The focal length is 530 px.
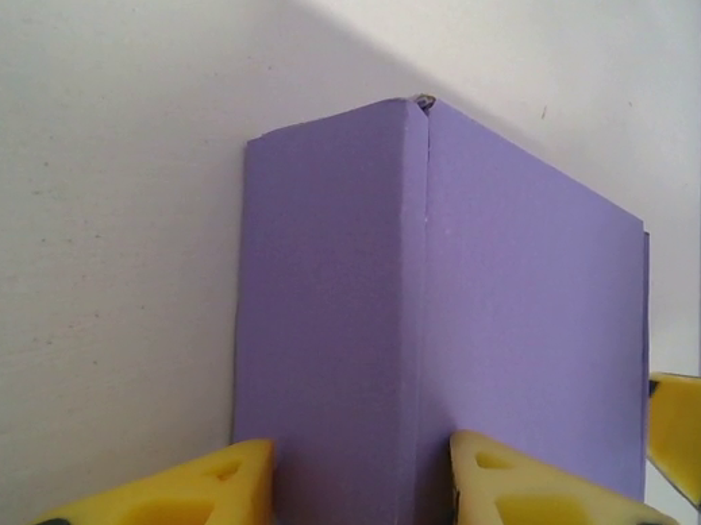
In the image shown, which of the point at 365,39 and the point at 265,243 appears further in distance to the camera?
the point at 365,39

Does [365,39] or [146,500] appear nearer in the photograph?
[146,500]

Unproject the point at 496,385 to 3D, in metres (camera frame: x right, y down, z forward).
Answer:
(0.029, 0.024, 0.105)

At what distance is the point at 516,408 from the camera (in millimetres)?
113

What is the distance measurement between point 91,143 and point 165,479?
5.3 centimetres

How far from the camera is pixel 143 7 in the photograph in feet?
0.297

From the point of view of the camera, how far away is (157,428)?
0.093m

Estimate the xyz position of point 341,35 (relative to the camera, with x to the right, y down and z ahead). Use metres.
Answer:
(-0.002, -0.055, 0.129)

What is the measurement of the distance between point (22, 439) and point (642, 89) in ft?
1.360

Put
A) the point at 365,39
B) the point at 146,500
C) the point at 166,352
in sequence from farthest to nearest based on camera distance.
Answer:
the point at 365,39 → the point at 166,352 → the point at 146,500

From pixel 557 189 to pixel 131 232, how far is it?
0.101 meters

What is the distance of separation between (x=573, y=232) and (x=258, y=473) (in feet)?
0.346

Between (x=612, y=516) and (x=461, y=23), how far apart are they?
15.6 cm

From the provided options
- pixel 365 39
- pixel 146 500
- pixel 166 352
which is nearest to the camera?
pixel 146 500

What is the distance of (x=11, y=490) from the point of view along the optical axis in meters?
0.075

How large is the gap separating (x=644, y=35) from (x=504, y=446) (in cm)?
39.4

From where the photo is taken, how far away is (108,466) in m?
0.086

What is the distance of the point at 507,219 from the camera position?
11.1cm

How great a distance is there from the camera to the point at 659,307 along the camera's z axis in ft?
1.395

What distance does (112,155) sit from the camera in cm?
8.7

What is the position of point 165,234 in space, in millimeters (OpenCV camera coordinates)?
(-33, -5, 94)

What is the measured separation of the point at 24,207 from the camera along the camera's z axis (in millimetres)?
77
